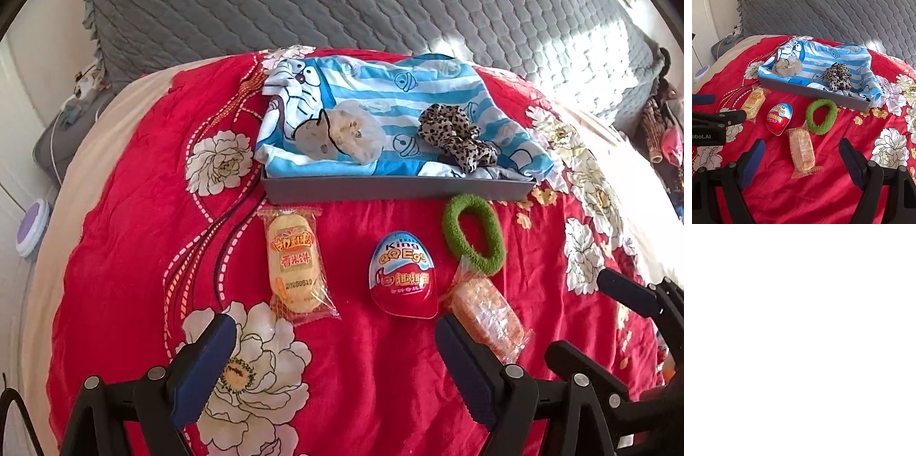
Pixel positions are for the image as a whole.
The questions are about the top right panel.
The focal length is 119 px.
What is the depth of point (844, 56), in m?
0.358
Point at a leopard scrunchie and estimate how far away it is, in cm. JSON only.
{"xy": [838, 78], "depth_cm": 26.2}
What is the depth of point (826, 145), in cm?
21.3
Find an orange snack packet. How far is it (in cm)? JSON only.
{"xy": [803, 151], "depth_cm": 18.9}
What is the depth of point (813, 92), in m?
0.269
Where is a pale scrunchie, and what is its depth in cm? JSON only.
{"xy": [787, 67], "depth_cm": 27.6}
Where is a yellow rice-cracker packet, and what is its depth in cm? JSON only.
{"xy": [753, 103], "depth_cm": 26.2}
